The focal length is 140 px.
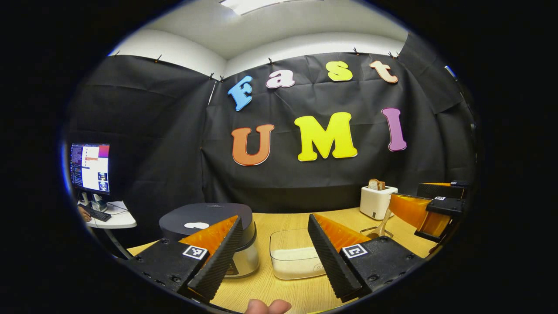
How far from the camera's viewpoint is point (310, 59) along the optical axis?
0.789m

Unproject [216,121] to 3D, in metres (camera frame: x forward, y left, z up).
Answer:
(0.965, 0.463, 0.320)

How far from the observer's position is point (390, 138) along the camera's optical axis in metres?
0.565

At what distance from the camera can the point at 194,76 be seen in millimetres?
864

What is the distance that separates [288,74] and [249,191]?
0.945 m

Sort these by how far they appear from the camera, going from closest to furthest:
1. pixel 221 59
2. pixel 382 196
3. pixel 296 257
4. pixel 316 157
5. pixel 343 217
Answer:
pixel 296 257 < pixel 382 196 < pixel 343 217 < pixel 316 157 < pixel 221 59

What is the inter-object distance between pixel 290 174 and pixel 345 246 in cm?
68.3

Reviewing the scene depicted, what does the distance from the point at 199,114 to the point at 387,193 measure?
4.369 feet

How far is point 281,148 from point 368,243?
73.9 cm

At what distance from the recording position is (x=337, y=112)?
694 mm

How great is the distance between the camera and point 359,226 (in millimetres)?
426

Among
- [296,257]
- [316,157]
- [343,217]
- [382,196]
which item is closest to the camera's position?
[296,257]

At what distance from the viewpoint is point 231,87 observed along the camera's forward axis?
3.238ft

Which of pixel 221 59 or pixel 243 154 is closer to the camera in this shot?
pixel 243 154

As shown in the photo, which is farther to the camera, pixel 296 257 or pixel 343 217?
pixel 343 217

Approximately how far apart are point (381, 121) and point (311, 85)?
0.498 metres

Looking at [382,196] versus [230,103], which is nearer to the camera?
[382,196]

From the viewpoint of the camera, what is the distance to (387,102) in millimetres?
576

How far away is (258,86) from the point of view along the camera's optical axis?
911 mm

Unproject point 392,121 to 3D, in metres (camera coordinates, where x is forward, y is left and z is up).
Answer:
(0.551, -0.652, 0.239)

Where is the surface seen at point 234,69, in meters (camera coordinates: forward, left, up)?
(1.350, 0.525, 1.252)

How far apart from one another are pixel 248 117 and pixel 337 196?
0.794m

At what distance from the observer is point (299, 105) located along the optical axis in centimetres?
78.2
